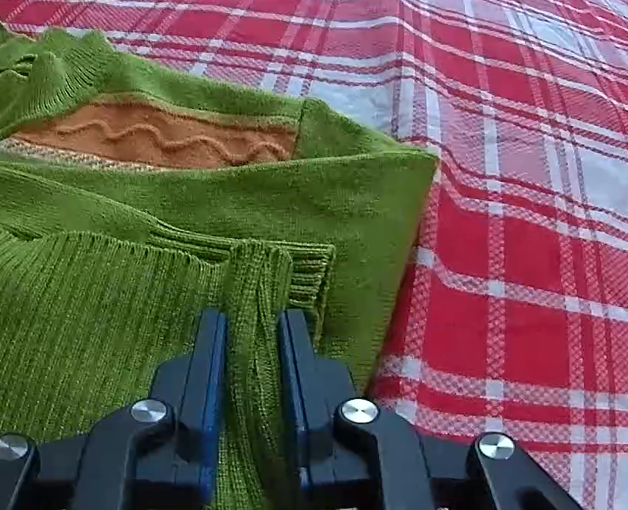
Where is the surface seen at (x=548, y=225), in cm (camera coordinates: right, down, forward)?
(11.0, -1.1, 19.1)

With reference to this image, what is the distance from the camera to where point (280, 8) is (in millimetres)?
265

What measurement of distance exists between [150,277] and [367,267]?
0.064 meters

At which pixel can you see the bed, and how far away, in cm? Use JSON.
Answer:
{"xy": [574, 84], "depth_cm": 26.0}

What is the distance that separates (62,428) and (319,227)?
97 mm

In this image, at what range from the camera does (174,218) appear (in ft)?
0.499

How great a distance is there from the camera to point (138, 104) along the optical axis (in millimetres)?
187

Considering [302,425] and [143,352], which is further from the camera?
[143,352]

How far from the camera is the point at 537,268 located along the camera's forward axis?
17.6 cm

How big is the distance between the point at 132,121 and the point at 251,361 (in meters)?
0.127

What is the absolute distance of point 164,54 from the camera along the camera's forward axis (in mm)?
225

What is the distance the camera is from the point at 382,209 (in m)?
0.148

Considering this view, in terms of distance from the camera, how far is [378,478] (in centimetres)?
6.7

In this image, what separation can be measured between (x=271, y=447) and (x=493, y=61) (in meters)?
0.264

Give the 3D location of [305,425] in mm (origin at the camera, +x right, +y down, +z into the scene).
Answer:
(-1, 32, 81)

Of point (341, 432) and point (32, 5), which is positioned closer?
point (341, 432)

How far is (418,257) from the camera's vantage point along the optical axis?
15.6 cm

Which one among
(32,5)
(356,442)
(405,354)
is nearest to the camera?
(356,442)
